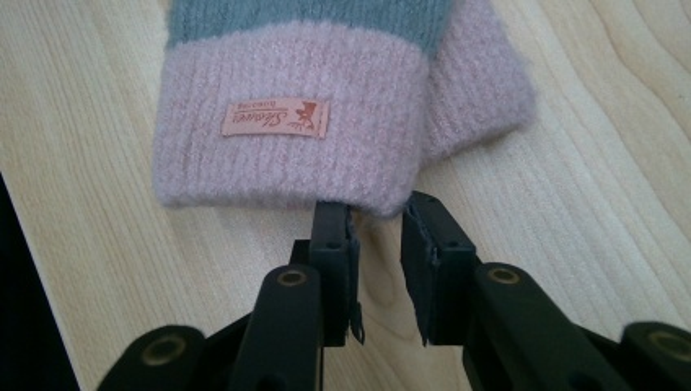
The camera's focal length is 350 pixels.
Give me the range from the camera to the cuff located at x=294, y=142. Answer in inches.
~3.8 in
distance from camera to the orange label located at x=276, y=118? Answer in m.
~0.098 m
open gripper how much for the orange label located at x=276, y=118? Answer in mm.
~10 mm
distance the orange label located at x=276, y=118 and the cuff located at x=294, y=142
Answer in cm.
~0.9 cm
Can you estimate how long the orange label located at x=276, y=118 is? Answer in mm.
~30 mm
